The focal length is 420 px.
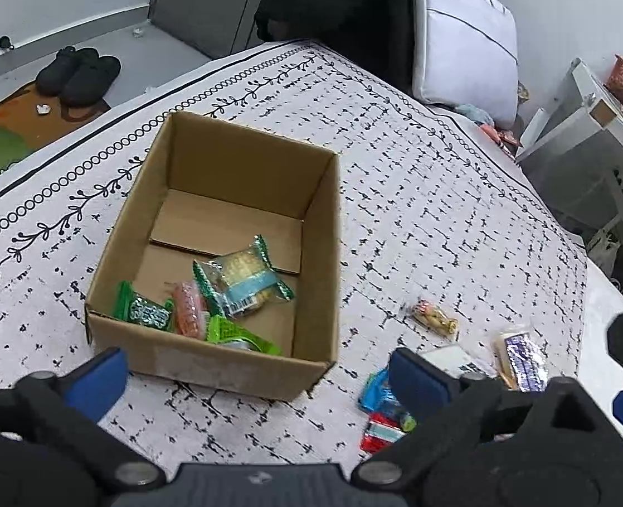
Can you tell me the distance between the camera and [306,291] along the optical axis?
33.8 cm

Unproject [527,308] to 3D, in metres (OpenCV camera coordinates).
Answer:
(0.276, 0.069, 0.472)

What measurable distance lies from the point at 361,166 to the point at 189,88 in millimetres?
237

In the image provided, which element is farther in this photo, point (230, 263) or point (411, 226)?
point (411, 226)

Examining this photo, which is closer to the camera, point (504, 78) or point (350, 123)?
point (350, 123)

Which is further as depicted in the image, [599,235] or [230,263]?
[599,235]

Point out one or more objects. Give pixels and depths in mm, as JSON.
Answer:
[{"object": "white pillow", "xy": [464, 32], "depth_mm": 632}, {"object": "green-and-blue snack pack", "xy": [244, 280], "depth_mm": 324}, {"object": "small brown snack", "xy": [433, 319], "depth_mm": 396}, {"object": "open cardboard box", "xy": [208, 160], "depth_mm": 363}, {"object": "purple packet", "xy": [522, 361], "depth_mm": 384}]

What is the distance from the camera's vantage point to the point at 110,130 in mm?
395

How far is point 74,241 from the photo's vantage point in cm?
32.6

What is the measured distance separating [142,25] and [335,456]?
1.635 m

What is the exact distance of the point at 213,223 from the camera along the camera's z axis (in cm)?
38.2

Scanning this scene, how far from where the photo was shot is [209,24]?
4.250ft

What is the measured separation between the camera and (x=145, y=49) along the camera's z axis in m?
1.278

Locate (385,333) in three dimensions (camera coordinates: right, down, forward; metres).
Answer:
(0.071, 0.075, 0.384)

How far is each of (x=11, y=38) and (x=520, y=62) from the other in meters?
1.465

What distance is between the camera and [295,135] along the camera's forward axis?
49.6 cm

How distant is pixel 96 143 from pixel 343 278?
289 millimetres

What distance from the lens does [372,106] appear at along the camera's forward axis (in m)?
0.603
